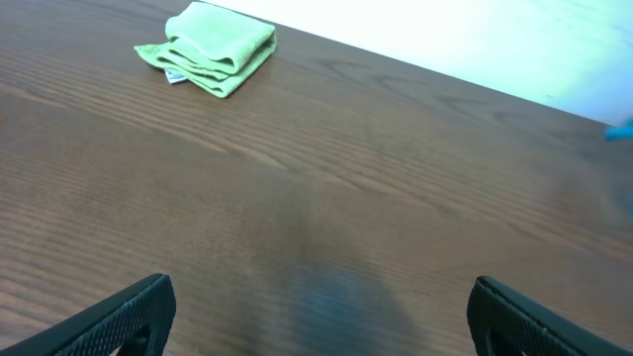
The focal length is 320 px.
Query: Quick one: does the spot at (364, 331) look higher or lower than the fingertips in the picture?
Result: lower
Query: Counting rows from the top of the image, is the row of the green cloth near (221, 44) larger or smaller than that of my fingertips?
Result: smaller
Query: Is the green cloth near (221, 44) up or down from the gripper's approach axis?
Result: up
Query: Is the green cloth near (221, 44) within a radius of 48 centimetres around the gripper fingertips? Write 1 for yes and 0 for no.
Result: 1
